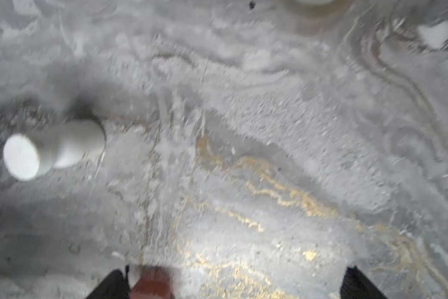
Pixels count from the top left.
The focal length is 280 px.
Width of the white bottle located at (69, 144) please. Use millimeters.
Approx. 30mm
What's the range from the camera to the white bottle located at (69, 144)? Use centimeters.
Approx. 22.8cm
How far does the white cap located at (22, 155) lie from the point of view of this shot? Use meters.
Approx. 0.201m
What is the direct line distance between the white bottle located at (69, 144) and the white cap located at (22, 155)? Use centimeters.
Approx. 3.3cm
